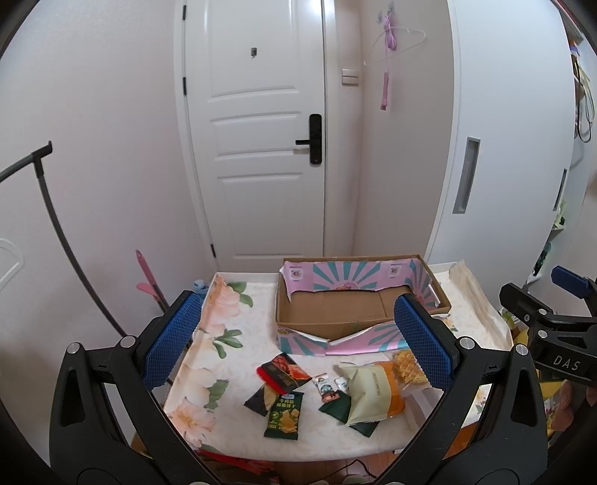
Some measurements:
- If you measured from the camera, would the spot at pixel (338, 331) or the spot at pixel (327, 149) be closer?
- the spot at pixel (338, 331)
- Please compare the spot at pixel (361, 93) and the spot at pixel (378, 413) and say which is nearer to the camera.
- the spot at pixel (378, 413)
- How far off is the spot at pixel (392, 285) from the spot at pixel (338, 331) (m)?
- 0.232 meters
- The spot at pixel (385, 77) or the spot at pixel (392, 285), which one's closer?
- the spot at pixel (392, 285)
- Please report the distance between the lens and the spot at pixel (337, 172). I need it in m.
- 1.241 meters
